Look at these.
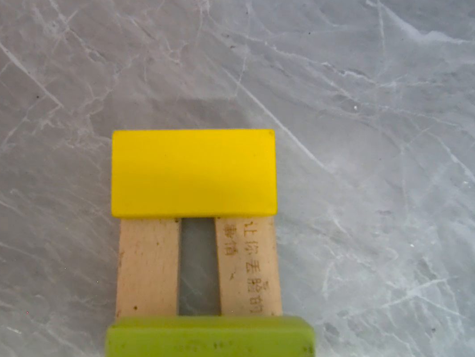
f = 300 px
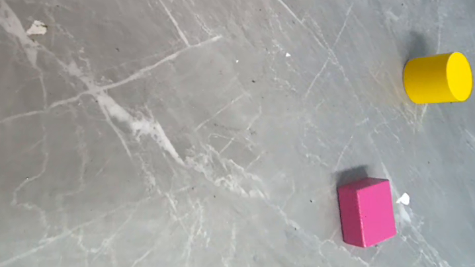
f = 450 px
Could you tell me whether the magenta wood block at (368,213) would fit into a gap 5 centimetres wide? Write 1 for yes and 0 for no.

1

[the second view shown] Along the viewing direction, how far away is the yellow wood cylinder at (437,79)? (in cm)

Roughly 28.6 centimetres

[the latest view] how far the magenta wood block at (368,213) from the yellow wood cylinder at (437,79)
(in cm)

Roughly 9.7 centimetres

